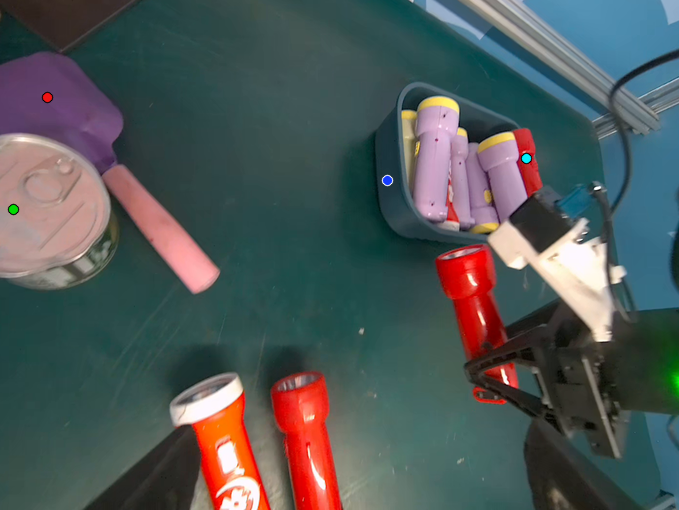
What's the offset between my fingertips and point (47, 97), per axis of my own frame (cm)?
left 22.0, then up 6.7, then forward 18.3
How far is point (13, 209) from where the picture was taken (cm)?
17.9
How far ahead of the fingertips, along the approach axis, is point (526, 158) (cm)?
35.1
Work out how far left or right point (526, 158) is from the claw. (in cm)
right 21.1
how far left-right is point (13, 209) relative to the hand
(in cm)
left 19.2
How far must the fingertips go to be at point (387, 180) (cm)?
28.4
